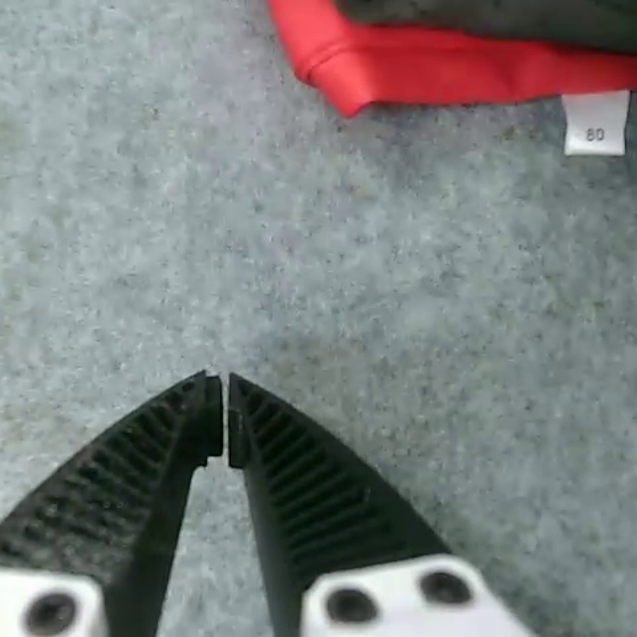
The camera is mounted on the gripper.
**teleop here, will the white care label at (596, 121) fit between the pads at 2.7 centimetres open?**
Yes.

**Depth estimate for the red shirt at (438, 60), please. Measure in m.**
It's roughly 0.128 metres from the lens.

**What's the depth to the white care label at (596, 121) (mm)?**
137 millimetres or so.

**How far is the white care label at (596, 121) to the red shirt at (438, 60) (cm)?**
They're about 4.1 centimetres apart.

